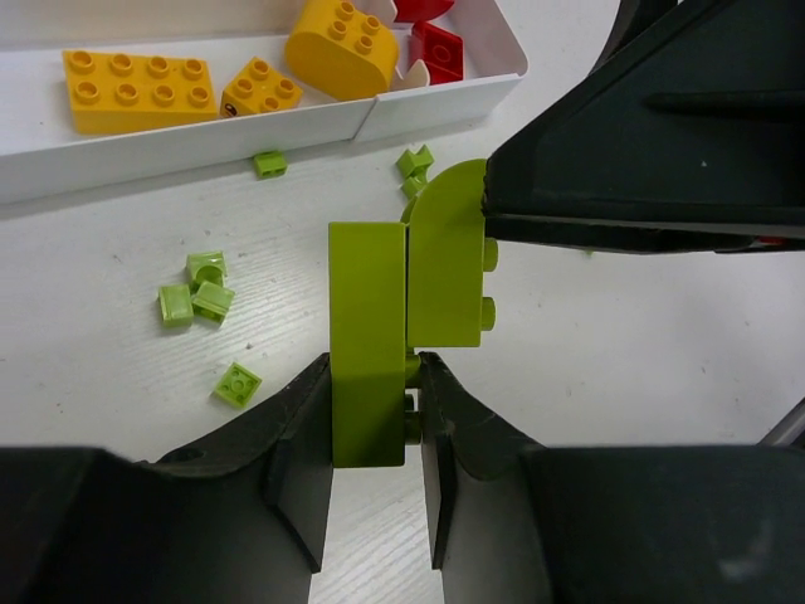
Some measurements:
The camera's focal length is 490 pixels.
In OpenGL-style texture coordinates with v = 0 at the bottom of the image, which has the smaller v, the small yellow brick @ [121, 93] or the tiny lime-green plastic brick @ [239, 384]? The tiny lime-green plastic brick
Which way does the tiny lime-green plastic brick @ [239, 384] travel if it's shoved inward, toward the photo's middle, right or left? Right
